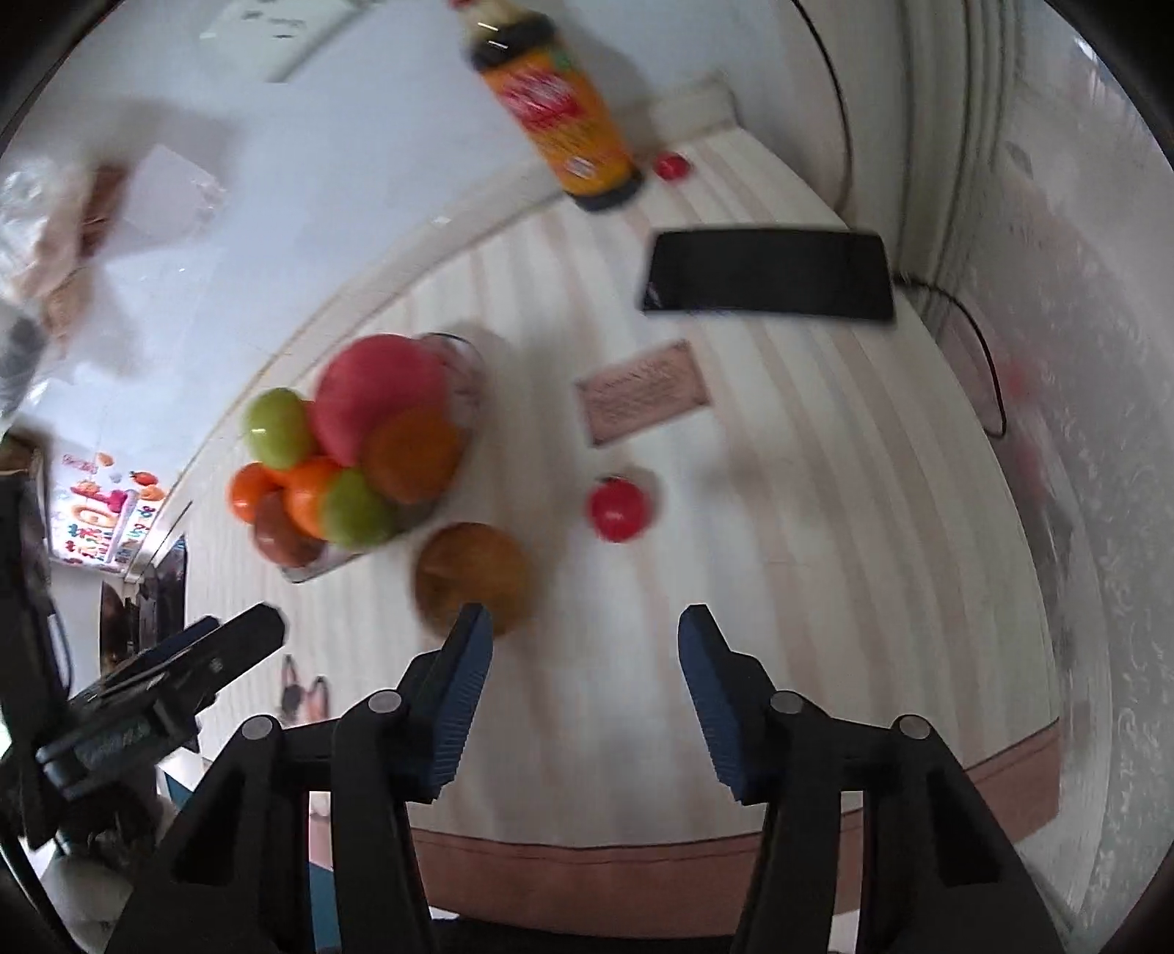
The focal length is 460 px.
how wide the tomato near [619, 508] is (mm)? 32 mm
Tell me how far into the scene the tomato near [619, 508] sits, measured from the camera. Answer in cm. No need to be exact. 22 cm
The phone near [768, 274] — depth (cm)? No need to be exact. 23 cm
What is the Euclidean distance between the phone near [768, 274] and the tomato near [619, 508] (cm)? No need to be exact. 16 cm
